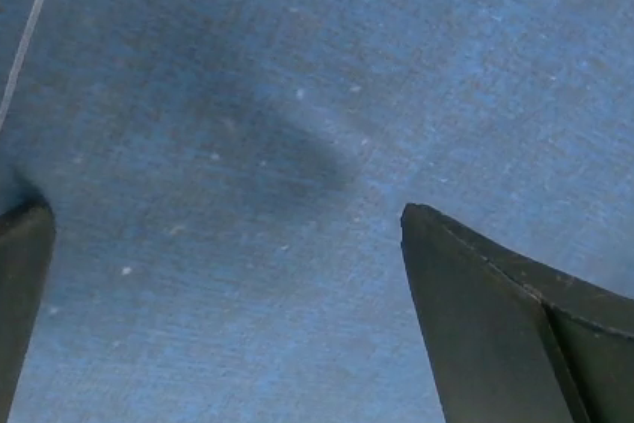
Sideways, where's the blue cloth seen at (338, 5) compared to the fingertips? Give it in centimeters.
2.7 centimeters right
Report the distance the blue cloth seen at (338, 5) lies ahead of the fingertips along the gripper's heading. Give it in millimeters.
about 32 millimeters
